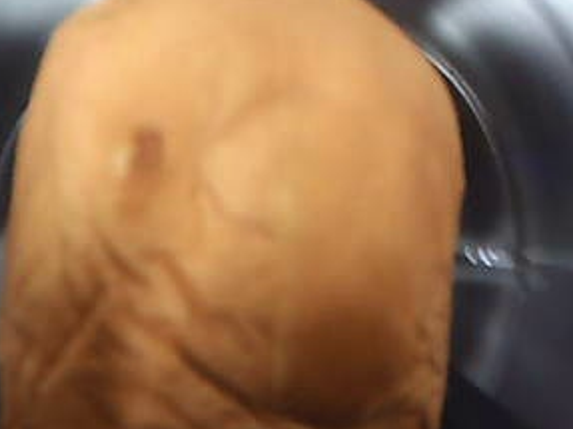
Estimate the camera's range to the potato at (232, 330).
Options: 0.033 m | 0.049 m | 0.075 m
0.075 m
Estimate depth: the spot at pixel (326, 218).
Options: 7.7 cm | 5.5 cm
7.7 cm
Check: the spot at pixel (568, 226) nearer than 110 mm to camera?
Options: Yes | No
No
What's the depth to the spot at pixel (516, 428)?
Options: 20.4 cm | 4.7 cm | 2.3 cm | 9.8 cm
9.8 cm
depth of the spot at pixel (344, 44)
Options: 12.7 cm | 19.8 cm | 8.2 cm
8.2 cm
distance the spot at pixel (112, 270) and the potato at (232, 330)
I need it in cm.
1.1 cm
